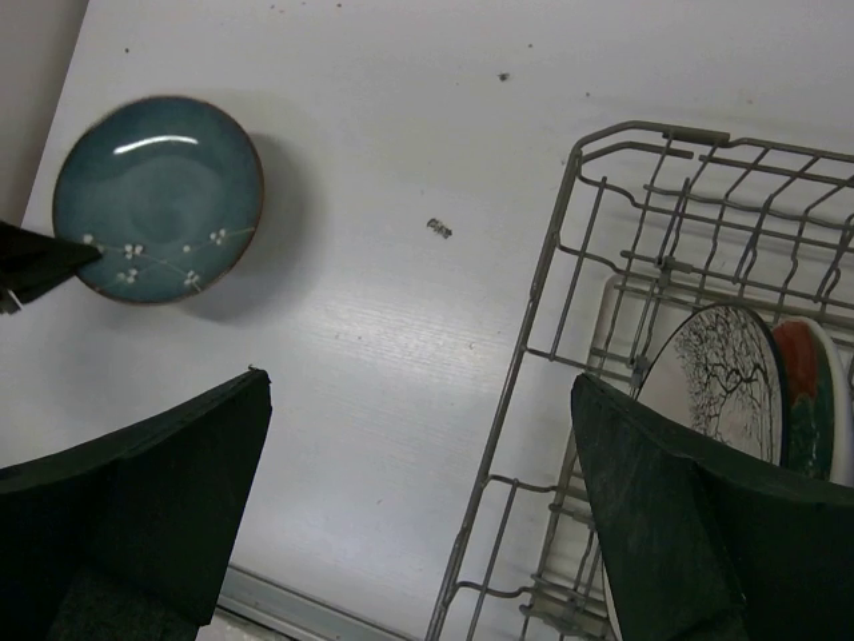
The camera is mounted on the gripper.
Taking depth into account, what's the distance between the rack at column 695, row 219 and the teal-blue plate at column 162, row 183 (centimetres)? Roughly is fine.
51 cm.

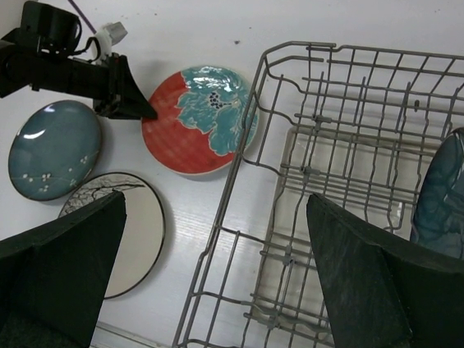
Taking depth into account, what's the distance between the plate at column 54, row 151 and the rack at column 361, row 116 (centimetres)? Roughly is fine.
58 cm.

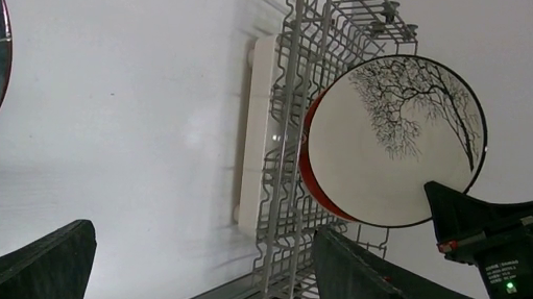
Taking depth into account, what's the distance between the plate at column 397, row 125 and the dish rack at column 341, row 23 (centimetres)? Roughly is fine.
29 cm.

